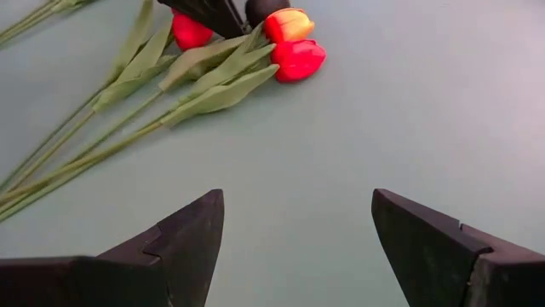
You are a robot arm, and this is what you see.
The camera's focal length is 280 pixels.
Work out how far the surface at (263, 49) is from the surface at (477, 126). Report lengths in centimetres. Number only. 17.6
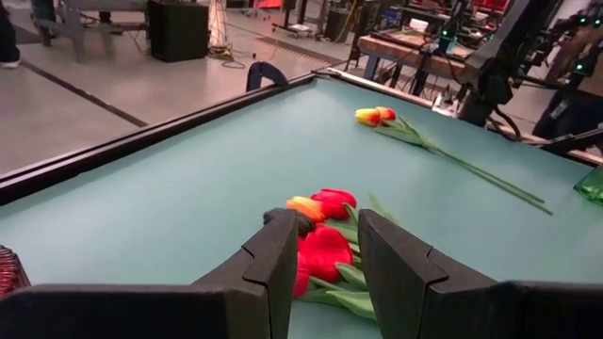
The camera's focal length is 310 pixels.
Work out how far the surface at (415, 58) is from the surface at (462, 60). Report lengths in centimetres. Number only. 23.0
